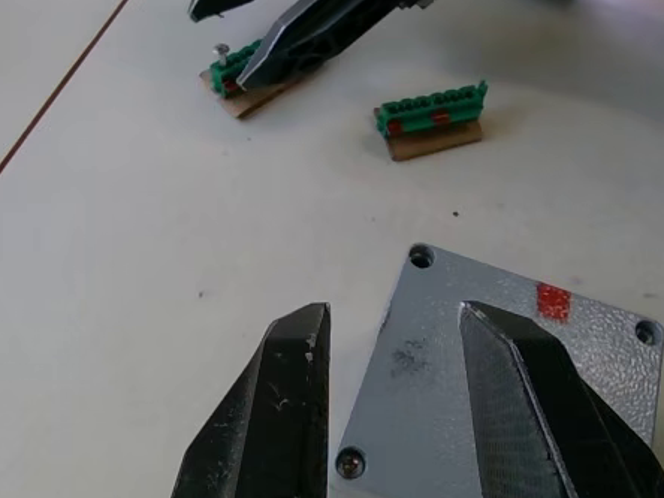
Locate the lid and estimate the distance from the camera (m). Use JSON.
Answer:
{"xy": [501, 365], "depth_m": 0.078}

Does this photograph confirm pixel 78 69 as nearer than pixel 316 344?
No

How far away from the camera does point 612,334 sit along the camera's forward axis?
164 mm

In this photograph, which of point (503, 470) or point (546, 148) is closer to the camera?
point (503, 470)

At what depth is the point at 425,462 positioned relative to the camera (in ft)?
0.480

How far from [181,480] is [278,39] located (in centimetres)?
20.9

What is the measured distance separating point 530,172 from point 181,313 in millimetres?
160

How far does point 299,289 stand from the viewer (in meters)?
0.227

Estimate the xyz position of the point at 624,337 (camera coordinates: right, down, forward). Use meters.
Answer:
(0.083, 0.025, 0.163)

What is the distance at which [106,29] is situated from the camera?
29.0 cm

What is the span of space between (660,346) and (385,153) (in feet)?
0.456

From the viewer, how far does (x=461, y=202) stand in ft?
0.822

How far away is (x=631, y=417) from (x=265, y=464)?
12.9 cm

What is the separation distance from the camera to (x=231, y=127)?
0.263 meters

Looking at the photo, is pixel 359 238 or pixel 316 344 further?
pixel 359 238

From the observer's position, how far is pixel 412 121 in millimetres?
253

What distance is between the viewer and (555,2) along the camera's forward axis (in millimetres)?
313

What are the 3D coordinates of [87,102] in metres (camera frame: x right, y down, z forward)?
(-0.110, -0.066, 0.268)
